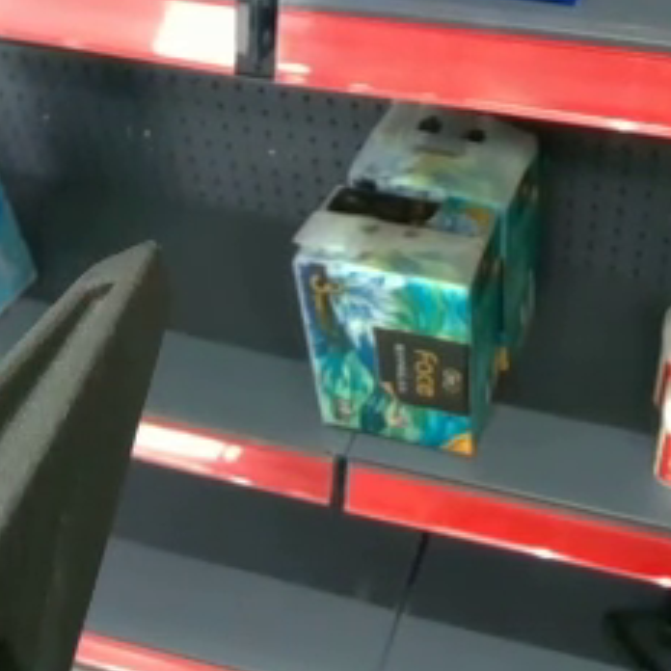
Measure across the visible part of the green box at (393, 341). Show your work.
Actual size ~ 19.1 cm
Edge pixels: (388, 434), (401, 197)
Apparent size = sqrt((401 - 388)**2 + (434 - 197)**2) = 237 px
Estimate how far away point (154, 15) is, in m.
0.517
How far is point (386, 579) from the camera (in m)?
1.044
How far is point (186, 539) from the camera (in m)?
1.067
